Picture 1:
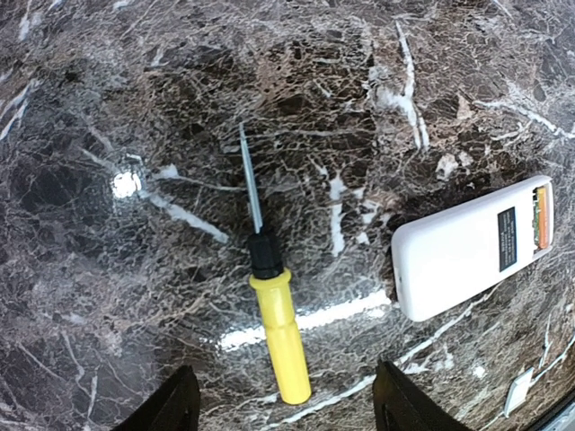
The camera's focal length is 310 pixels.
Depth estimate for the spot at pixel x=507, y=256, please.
Roughly 14.8 centimetres.
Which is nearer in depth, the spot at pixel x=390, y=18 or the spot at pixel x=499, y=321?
The spot at pixel x=390, y=18.
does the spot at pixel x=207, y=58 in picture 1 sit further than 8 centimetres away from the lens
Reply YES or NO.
YES.
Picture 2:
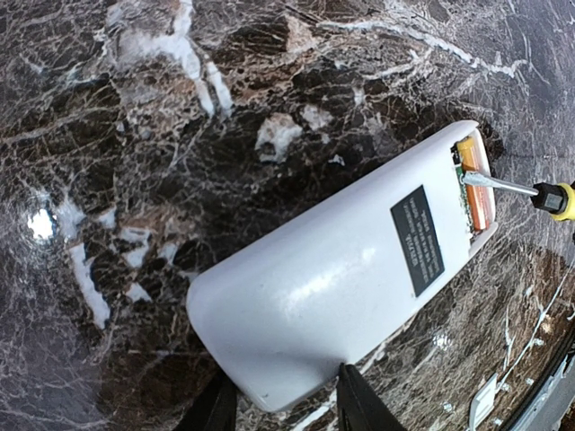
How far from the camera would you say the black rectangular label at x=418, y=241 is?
Roughly 9.5 centimetres.
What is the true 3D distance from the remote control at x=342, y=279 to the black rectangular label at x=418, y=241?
Roughly 3.2 centimetres.
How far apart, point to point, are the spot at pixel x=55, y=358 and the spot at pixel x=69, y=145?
Roughly 6.6 centimetres.
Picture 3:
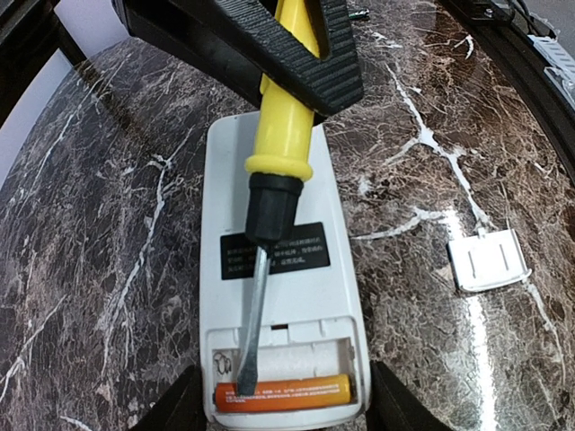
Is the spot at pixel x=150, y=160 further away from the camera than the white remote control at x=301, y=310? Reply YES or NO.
YES.
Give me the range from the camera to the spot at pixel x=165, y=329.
Roughly 18.6 centimetres.
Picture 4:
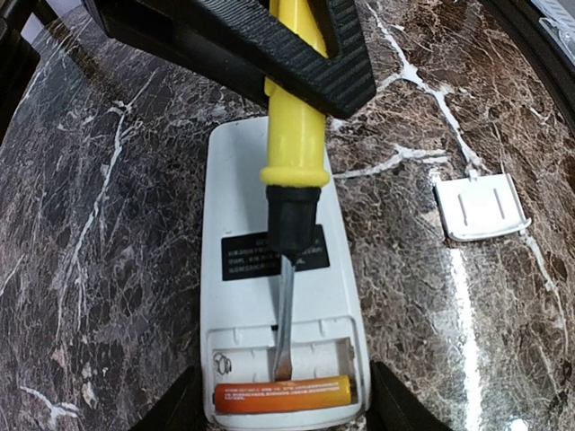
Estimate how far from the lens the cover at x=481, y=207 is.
Roughly 13.7 centimetres.
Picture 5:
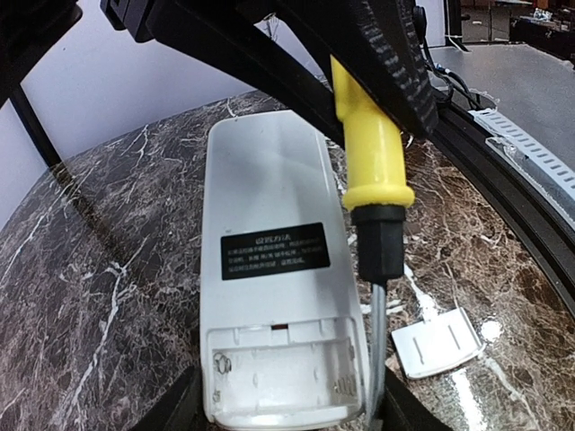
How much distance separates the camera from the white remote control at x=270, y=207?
Roughly 11.4 centimetres.
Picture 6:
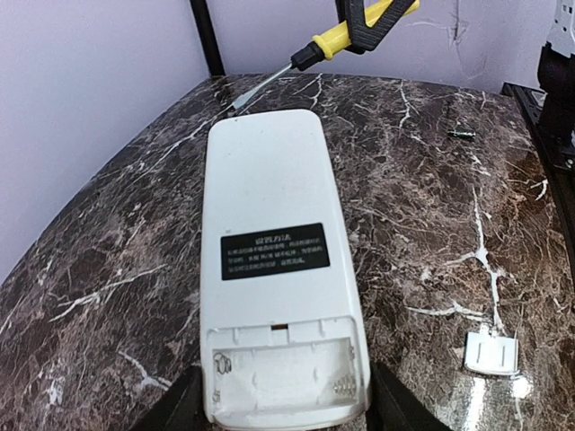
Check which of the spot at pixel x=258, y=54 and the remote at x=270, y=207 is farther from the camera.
The spot at pixel x=258, y=54.
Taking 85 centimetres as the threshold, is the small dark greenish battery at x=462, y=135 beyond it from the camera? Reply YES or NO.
NO.
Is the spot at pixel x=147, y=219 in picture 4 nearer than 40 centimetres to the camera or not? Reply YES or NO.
YES.
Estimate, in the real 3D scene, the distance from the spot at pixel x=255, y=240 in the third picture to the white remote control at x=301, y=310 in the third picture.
Roughly 2.9 centimetres.
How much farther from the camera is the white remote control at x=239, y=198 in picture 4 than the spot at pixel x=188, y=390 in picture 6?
4.0 centimetres.
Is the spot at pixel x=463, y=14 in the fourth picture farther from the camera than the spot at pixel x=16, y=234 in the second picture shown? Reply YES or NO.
YES.
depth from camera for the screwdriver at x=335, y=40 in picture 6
Roughly 16.9 centimetres.
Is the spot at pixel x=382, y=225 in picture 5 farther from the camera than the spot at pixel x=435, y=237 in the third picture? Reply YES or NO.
NO.
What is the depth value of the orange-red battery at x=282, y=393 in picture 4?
Roughly 8.3 centimetres.
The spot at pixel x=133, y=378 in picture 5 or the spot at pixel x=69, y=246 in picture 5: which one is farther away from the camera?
The spot at pixel x=69, y=246 in picture 5.
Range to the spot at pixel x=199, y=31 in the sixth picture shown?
Roughly 69.1 centimetres.
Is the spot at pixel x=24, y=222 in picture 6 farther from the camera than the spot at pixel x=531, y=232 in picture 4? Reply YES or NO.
YES.
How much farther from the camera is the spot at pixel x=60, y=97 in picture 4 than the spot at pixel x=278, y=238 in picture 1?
12.1 centimetres.
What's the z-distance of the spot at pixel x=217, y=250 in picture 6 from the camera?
Roughly 10.8 centimetres.
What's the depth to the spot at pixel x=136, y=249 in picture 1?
Roughly 13.8 centimetres.
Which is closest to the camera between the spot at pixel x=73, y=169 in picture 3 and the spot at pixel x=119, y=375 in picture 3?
The spot at pixel x=119, y=375 in picture 3.
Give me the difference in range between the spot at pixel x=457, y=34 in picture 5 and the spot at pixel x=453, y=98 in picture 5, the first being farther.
Roughly 18.0 centimetres.
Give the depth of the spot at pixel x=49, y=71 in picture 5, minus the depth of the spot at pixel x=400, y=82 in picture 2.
39.9 centimetres.
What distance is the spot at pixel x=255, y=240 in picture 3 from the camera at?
Roughly 8.3 centimetres.
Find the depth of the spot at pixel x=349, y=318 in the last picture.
Roughly 9.2 centimetres.
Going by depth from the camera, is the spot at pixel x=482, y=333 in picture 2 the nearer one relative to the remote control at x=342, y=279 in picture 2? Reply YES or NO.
NO.
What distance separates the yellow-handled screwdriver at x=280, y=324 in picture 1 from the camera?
Roughly 13.6 centimetres.
